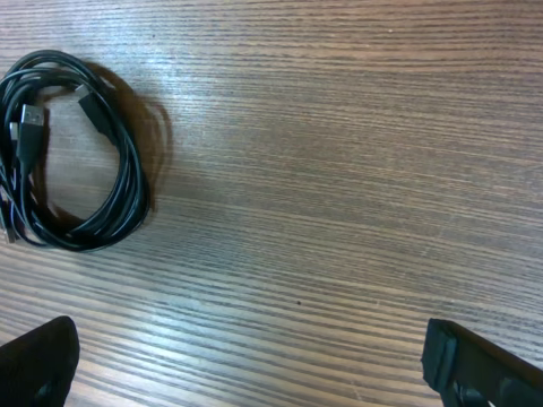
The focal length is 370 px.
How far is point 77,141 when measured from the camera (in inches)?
9.92

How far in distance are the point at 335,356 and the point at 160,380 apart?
0.132 meters

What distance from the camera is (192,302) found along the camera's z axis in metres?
0.247

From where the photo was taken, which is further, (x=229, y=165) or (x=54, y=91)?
(x=54, y=91)

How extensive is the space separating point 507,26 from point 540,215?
0.093 metres

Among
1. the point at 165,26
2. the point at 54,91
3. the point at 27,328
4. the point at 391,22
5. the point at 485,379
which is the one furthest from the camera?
the point at 27,328

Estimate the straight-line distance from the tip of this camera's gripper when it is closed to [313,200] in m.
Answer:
0.129

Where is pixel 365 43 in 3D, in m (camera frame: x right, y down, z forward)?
(0.050, -0.085, 0.195)

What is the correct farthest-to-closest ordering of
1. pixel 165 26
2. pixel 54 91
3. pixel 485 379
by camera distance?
pixel 54 91 > pixel 165 26 > pixel 485 379

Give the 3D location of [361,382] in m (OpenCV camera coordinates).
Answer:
(0.055, 0.109, 0.225)

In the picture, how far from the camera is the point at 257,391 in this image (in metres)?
0.245

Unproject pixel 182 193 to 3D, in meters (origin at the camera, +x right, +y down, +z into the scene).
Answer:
(-0.058, -0.006, 0.237)

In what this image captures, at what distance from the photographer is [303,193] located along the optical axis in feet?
0.708

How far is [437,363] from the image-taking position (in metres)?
0.094

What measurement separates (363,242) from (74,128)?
0.686ft

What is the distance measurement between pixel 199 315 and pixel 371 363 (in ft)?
0.372

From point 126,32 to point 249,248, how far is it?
0.159 meters

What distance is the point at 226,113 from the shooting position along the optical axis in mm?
220

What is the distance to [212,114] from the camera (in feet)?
0.731

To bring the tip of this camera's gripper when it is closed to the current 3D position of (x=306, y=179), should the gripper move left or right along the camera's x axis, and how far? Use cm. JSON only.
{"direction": "right", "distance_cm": 2.4}

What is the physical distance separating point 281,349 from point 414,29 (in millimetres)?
200

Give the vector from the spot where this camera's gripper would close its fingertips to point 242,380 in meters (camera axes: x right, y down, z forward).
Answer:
(-0.016, 0.085, 0.152)

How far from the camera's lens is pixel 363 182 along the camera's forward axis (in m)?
0.206

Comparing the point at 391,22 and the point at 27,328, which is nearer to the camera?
the point at 391,22

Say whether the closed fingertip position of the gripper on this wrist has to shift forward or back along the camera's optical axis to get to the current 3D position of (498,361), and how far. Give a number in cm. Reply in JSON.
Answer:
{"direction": "back", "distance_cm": 2.3}

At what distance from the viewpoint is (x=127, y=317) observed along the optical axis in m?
0.264

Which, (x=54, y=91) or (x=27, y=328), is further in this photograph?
(x=27, y=328)
